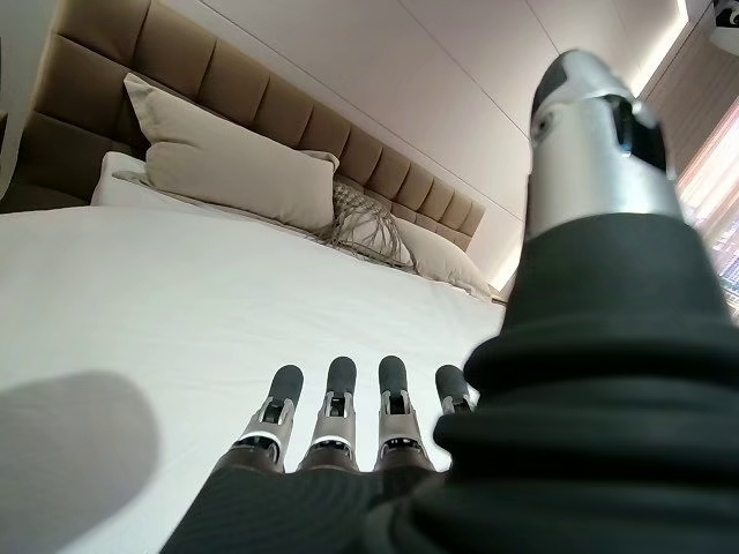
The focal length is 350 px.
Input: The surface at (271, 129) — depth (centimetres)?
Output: 124.4 centimetres
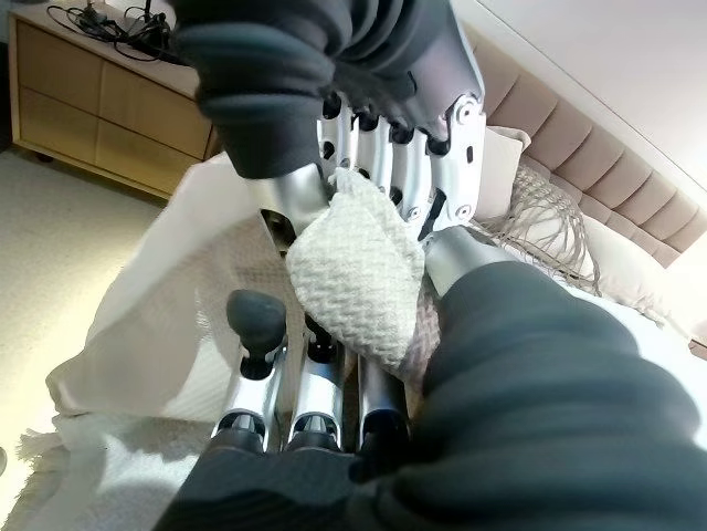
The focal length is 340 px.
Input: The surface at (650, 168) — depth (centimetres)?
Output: 128.5 centimetres
